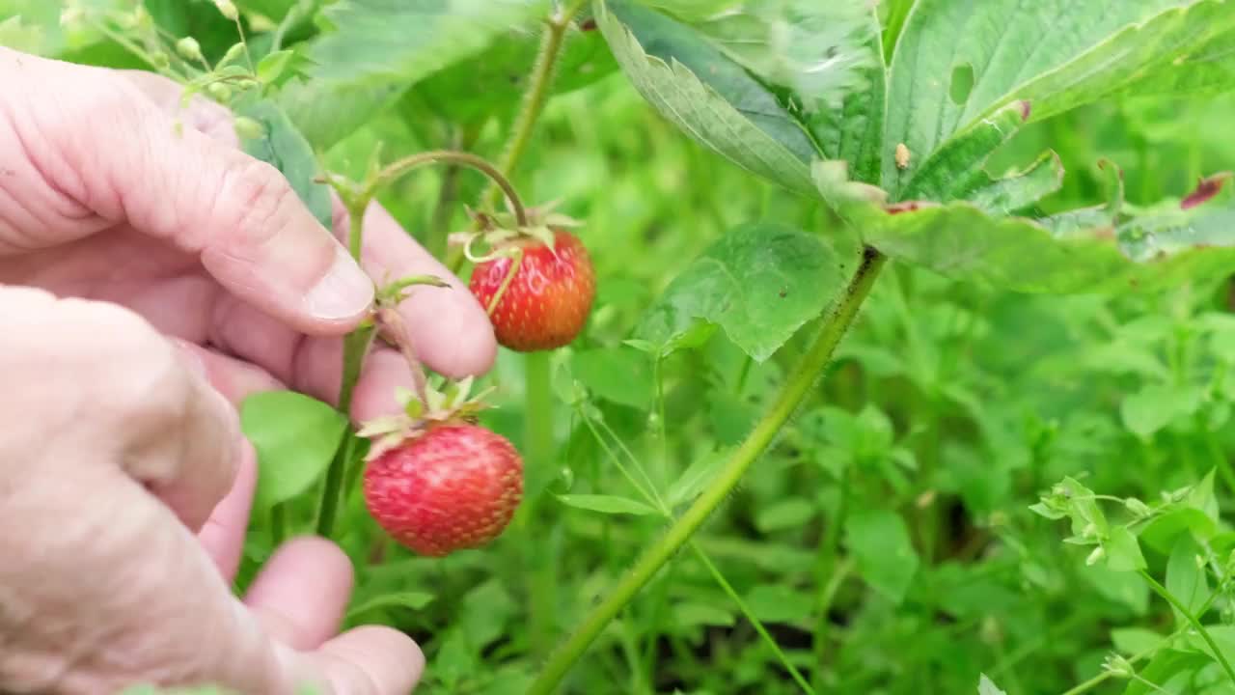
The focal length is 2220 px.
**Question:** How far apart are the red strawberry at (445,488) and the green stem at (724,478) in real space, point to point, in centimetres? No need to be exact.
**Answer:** 4

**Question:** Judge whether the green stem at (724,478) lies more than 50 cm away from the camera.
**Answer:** No

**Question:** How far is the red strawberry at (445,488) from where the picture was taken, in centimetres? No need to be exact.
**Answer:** 31

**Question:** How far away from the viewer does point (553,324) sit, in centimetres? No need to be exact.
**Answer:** 33

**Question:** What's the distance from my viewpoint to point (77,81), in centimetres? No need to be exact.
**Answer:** 31

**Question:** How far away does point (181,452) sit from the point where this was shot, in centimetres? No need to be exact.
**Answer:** 28

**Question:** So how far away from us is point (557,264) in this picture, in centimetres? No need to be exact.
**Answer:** 33

